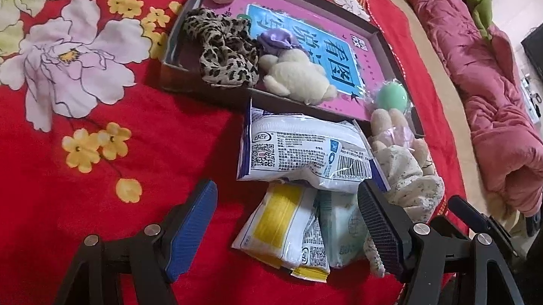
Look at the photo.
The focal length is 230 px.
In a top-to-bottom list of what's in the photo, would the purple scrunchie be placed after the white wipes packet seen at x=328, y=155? no
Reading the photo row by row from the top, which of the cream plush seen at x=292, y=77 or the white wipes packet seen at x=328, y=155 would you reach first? the cream plush
